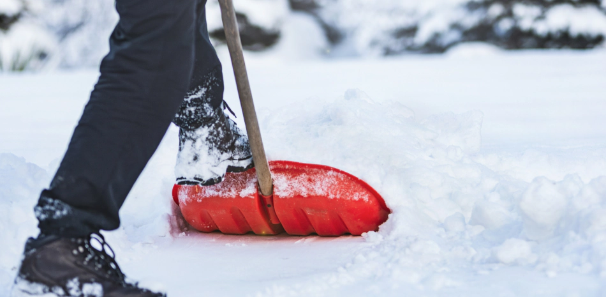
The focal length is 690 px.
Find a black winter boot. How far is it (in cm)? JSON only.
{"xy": [73, 271], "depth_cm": 117.4}
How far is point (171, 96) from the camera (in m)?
1.230
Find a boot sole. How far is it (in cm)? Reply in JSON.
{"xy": [230, 168], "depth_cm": 156.9}
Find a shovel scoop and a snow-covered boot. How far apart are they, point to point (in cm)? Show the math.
Shovel scoop: at (286, 203), depth: about 155.0 cm
Snow-covered boot: at (212, 151), depth: about 152.1 cm
Difference in the image plane: about 20.0 cm
Depth difference = 155.0 - 152.1 = 2.9 cm
Straight-line distance = sqrt(difference in the image plane^2 + depth difference^2) = sqrt(20.0^2 + 2.9^2) = 20.2 cm
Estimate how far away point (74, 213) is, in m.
1.165
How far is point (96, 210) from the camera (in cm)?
118.0
